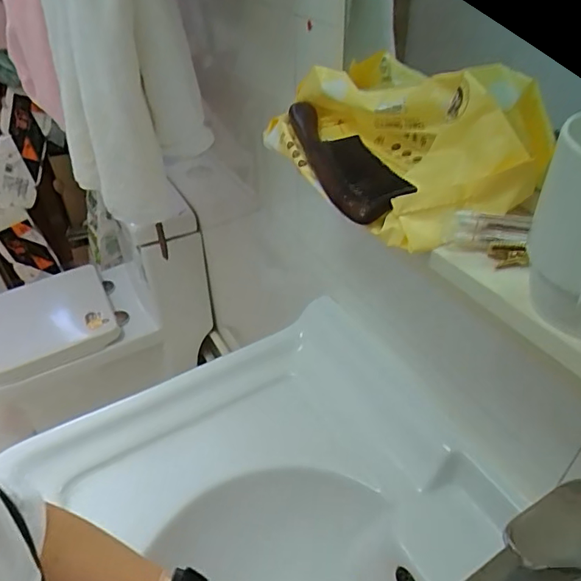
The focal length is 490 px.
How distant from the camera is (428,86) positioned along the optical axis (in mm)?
359

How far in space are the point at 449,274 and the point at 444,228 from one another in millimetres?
31

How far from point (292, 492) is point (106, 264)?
1326 millimetres

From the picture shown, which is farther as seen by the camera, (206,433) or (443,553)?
(206,433)

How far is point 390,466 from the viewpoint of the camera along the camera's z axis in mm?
528

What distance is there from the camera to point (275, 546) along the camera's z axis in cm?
52.0

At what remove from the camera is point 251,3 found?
0.590 metres

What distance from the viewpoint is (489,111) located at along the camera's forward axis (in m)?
0.319

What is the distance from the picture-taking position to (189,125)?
64.2cm

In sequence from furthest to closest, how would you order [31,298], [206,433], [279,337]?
[31,298]
[279,337]
[206,433]

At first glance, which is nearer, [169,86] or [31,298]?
[169,86]

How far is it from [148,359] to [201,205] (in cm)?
44.1

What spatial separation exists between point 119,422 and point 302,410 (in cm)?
22.2

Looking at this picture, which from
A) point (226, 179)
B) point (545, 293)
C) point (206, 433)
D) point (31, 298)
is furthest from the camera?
point (31, 298)

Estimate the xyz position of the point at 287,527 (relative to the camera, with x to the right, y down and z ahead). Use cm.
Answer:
(-0.4, 25.5, 52.5)

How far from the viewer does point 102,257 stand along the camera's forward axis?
66.16 inches

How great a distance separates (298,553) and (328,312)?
11.27 inches

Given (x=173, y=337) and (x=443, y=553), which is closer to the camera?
(x=443, y=553)

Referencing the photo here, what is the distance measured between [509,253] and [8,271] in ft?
5.876

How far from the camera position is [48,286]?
1.476m

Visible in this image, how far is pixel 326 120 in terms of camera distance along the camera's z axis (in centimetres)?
46.1

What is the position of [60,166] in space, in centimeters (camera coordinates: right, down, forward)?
(-78.6, -42.4, 166.4)

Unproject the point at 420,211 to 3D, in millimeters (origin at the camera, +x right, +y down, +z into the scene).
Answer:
(87, -53, 324)
